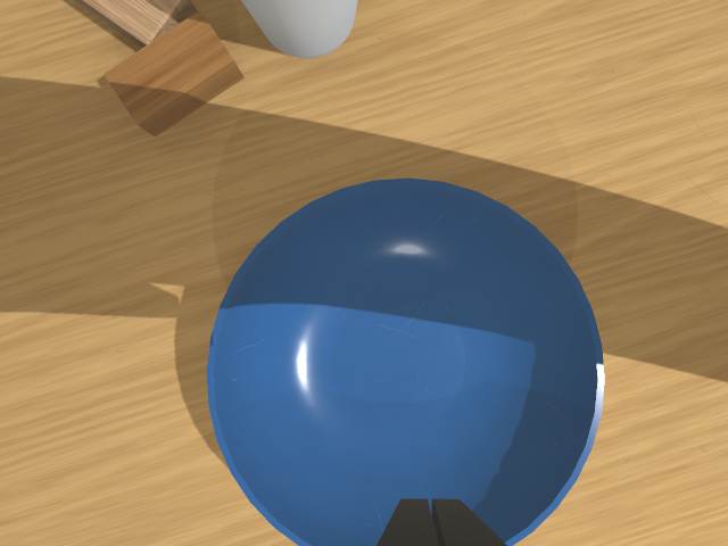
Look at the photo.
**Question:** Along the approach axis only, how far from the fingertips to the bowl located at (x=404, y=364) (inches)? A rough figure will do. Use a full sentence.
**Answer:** The along-axis distance from the fingertips to the bowl located at (x=404, y=364) works out to 6 in.

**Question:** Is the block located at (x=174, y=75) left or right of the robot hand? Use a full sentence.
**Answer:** In this image, the block located at (x=174, y=75) sits on the gripper's left.

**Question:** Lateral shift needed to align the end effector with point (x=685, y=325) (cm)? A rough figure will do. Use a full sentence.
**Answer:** The lateral move that lines the hand up with point (x=685, y=325) is 15 cm to the right.

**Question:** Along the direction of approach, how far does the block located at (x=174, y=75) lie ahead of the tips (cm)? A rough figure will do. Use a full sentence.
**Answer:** Looking down the gripper's axis, the fingertips are behind the block located at (x=174, y=75) by 15 cm.

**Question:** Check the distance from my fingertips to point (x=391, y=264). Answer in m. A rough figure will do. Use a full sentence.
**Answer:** Point (x=391, y=264) is located 0.16 m from the end effector's fingertips.

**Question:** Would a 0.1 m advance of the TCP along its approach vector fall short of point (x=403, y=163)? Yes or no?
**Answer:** yes

